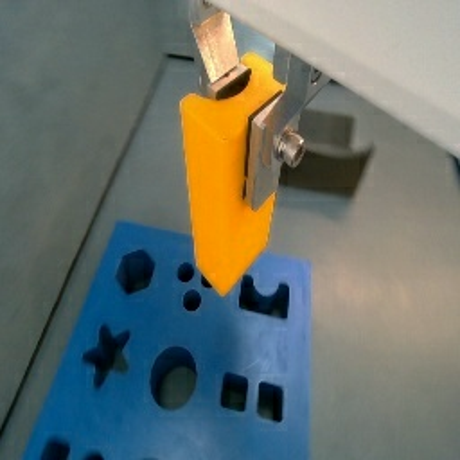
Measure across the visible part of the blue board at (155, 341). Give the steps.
Physical size ~ 23.1 cm
Edge pixels: (70, 341), (309, 341)
Size in the image = 309 - 70 = 239 px
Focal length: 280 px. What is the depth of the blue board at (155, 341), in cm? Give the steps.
Distance = focal length * physical size / size in the image = 280 * 23.1 / 239 = 27.1 cm
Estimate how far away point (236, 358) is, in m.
0.264
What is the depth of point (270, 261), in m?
0.312
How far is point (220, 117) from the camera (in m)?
0.118
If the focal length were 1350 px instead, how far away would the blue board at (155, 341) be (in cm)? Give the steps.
Distance = focal length * physical size / size in the image = 1350 * 23.1 / 239 = 130.5 cm
